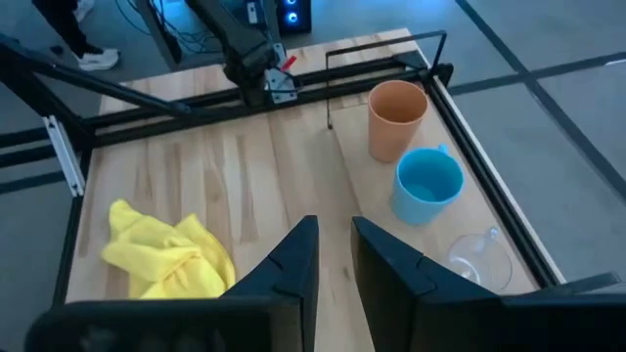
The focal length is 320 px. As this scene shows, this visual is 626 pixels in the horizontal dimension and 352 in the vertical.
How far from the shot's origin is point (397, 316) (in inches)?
2.76

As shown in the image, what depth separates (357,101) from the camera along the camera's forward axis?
2.252 feet

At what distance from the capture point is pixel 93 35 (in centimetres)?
217.1

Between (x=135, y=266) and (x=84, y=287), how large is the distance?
0.107m

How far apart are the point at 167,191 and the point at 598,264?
1.671 m

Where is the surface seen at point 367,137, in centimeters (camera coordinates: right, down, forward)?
(10.2, -7.0, 58.4)

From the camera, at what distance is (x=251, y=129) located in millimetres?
663

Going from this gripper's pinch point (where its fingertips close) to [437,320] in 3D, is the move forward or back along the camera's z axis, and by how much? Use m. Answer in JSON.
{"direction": "back", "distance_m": 0.055}

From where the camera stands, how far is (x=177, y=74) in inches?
29.73

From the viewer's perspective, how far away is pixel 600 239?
137.4 centimetres

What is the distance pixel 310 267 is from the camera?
7.2 centimetres

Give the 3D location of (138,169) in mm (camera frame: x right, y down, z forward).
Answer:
(-339, -12, 626)

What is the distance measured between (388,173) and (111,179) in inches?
20.64

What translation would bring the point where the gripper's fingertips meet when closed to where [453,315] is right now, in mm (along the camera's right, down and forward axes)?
(12, 3, -59)

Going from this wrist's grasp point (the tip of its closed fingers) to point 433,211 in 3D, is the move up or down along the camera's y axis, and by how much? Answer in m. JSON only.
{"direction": "down", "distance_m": 0.030}

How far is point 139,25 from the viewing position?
2.198 metres

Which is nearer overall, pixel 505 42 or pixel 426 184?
pixel 426 184

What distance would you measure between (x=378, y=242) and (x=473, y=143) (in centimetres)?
59.2

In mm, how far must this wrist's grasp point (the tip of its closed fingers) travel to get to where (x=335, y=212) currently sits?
451

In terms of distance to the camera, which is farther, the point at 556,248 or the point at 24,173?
the point at 24,173

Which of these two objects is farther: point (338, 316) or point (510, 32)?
point (510, 32)

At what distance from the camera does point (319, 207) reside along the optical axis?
1.850ft

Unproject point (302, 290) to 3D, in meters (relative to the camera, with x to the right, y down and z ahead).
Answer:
(-0.002, 0.022, 0.061)

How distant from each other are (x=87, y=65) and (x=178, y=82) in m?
1.656

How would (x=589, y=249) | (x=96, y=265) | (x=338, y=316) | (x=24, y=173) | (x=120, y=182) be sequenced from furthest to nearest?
(x=24, y=173), (x=589, y=249), (x=120, y=182), (x=96, y=265), (x=338, y=316)

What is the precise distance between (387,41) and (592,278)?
627mm

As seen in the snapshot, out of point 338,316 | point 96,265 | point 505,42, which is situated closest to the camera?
point 338,316
